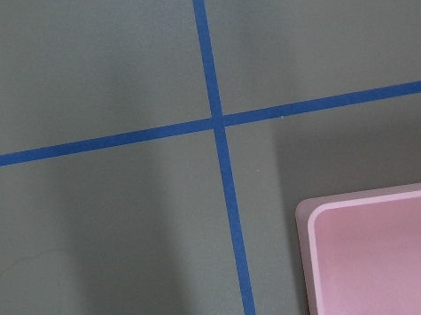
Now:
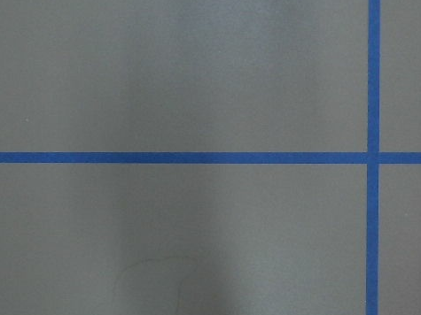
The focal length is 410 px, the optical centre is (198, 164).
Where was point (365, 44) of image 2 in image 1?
[192, 15]
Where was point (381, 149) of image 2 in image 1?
[224, 113]
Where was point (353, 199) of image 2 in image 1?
[206, 165]
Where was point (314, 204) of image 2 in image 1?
[171, 176]
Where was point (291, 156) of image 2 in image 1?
[141, 133]
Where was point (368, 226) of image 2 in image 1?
[224, 187]
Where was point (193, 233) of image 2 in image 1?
[62, 224]
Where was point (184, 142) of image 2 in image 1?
[38, 137]
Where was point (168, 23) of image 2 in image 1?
[3, 24]
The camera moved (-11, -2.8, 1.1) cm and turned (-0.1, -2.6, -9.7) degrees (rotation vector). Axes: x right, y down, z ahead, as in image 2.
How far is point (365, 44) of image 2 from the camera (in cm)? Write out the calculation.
Match in image 1: (192, 15)
Lens distortion: small
With the camera's turn undone = (192, 15) rotated by (0.1, 2.6, 9.7) degrees = (236, 17)
Shift in x = 236 - 365 = -129 px
Pixels from centre = 236 - 198 = 38 px
Depth = (focal length · move right - pixels from centre · move ahead) / shift = (410 · (-11) - 38 · 1.1) / (-129) = (-4510 - 41.8) / (-129) = -4551.8 / (-129) = 35.3 cm
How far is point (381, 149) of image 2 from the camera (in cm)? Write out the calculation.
Match in image 1: (224, 113)
Lens distortion: small
With the camera's turn undone = (224, 113) rotated by (0.1, 2.6, 9.7) degrees = (251, 119)
Shift in x = 251 - 381 = -130 px
Pixels from centre = 251 - 198 = 53 px
Depth = (focal length · move right - pixels from centre · move ahead) / shift = (410 · (-11) - 53 · 1.1) / (-130) = (-4510 - 58.3) / (-130) = -4568.3 / (-130) = 35.1 cm
